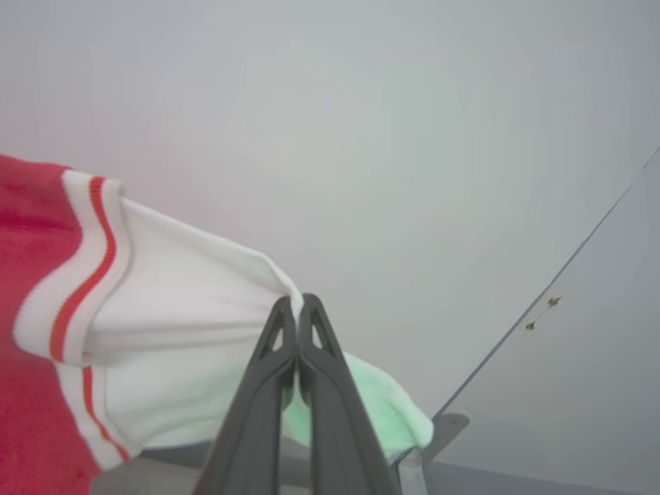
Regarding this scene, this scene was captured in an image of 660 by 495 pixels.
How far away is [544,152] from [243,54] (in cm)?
20.3

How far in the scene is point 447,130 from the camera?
0.232m

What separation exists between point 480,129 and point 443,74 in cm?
4.2

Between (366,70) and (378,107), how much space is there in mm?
23

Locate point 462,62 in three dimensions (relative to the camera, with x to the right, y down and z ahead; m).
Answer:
(0.078, -0.110, 0.219)

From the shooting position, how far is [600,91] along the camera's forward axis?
0.758 ft

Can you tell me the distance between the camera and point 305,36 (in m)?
0.207

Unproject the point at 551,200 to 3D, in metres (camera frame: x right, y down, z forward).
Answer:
(0.155, -0.033, 0.258)

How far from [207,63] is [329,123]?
0.278 ft

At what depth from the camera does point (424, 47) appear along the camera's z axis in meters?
0.216

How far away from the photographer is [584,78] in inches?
8.93

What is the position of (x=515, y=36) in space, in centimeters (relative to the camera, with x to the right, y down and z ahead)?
(10.7, -12.3, 21.6)

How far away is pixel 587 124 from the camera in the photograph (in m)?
0.236

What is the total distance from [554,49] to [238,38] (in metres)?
0.188

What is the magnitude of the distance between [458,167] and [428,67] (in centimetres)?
6.7

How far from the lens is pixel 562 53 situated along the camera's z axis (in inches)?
8.70

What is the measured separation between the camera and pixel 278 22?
20.5cm

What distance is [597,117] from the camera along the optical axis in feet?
0.773
